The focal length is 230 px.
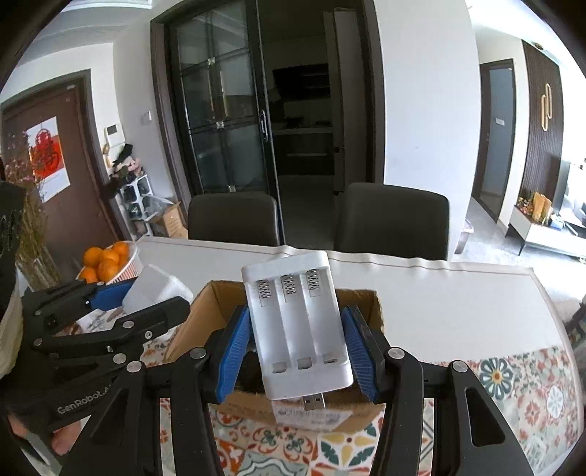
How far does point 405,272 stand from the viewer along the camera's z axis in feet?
1.642

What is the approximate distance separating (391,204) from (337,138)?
3.117 ft

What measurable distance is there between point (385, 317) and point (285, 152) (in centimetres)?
319.1

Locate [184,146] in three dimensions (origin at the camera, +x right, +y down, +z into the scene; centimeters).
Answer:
(-88.7, -83.9, 149.6)

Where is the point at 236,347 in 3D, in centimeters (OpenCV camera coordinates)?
(-2.5, 4.1, 8.8)

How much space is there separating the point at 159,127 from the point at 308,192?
1.951 meters

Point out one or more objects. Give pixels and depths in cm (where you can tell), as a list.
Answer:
- patterned cloth (513, 385)
- white battery charger (297, 326): 11.2 cm
- power adapter (158, 289): 12.7 cm
- cardboard box (205, 319): 29.7 cm

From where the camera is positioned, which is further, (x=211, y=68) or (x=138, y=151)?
(x=138, y=151)

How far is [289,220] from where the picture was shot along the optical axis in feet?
7.442

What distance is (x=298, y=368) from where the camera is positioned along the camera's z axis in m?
0.102

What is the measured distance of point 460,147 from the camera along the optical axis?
95.3 cm

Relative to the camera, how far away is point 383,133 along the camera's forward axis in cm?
105.7

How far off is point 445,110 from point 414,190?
0.770 m

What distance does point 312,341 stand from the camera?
4.26 inches

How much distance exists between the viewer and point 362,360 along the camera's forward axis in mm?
82

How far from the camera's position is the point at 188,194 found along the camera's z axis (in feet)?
5.651

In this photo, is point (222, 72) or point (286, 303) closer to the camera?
point (286, 303)

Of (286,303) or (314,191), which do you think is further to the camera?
(314,191)
